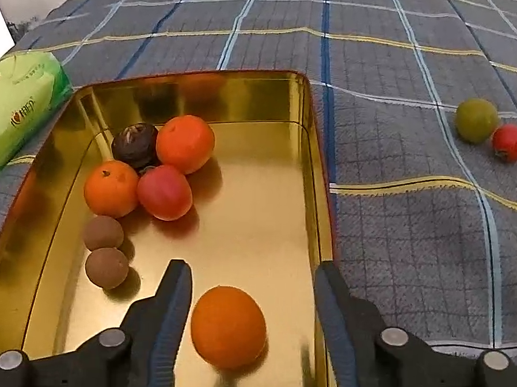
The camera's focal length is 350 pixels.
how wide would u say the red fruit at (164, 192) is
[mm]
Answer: 32
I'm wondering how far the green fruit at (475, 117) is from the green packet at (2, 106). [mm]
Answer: 396
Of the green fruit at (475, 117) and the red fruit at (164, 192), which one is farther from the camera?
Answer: green fruit
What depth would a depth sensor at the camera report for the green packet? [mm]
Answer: 249
